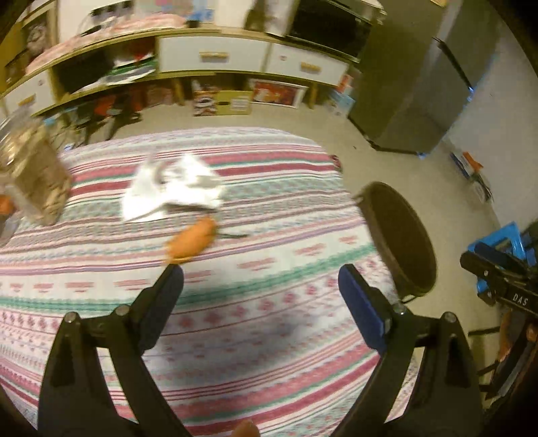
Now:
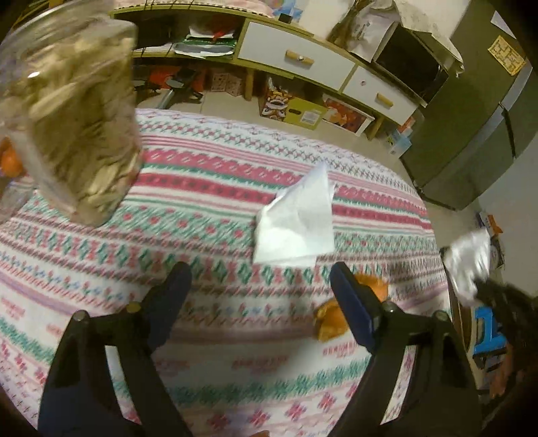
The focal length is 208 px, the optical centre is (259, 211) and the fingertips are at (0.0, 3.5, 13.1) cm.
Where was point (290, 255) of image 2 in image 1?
[144, 211]
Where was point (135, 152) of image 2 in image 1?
[67, 178]
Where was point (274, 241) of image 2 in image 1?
[133, 205]
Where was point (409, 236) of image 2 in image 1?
[283, 180]
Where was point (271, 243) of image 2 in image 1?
[131, 207]
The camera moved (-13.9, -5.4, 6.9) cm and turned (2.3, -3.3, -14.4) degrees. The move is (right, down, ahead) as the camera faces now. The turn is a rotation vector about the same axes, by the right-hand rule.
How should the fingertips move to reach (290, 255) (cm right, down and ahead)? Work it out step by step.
In image 1: (144, 211)
Lens distortion: too large to triangulate
Depth ≈ 14.5 cm
Right of the camera = (x − centre x) × depth / focal length = (290 − 259) × 14.5 / 208 = 2.2 cm
Down from the camera = (y − centre y) × depth / focal length = (255 − 211) × 14.5 / 208 = 3.1 cm
From the fingertips = (right, down, depth) − fingertips = (2.2, 3.1, 14.5) − (0.0, 3.5, 13.1) = (2.2, -0.4, 1.4) cm
If I closed now, would that point be between the fingertips? maybe
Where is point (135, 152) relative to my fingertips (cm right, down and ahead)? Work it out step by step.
In image 1: (67, 178)
Lens distortion: too large to triangulate
Depth ≈ 13.6 cm
Right of the camera ≈ -9.7 cm
Down from the camera ≈ -4.6 cm
From the fingertips = (right, down, depth) − fingertips = (-9.7, -4.6, 13.6) − (0.0, 3.5, 13.1) = (-9.7, -8.1, 0.5) cm
If I closed now, would that point be between the fingertips? no
